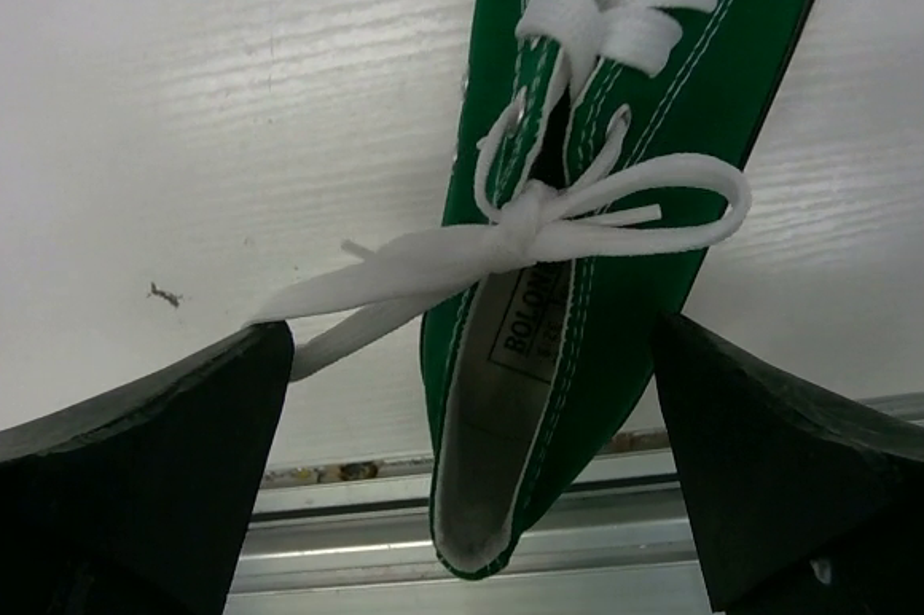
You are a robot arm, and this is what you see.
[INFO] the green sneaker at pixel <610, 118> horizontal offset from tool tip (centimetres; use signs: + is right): 3
